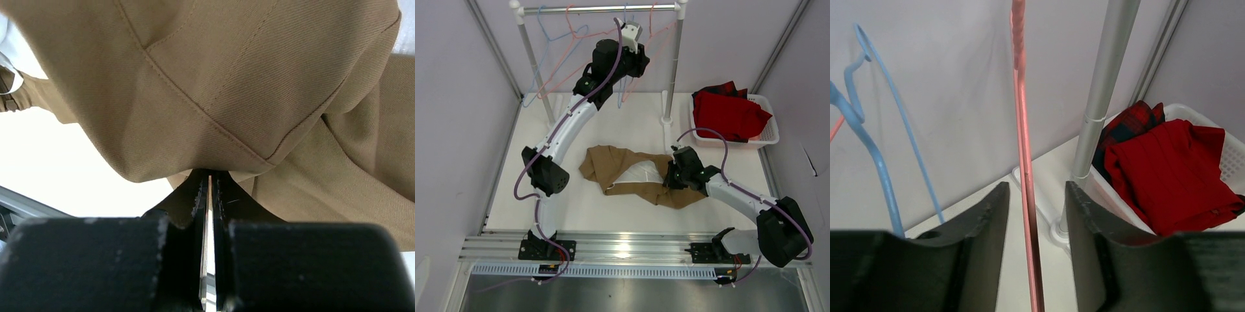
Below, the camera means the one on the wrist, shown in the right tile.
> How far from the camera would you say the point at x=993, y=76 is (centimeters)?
40.7 cm
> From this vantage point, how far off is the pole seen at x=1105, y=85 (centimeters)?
21.0 cm
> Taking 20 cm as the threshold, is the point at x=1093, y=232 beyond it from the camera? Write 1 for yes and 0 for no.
0
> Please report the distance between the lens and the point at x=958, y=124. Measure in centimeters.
43.1 cm
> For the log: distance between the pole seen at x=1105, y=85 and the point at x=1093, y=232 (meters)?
0.162 m
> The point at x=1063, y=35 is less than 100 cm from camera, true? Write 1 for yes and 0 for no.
1
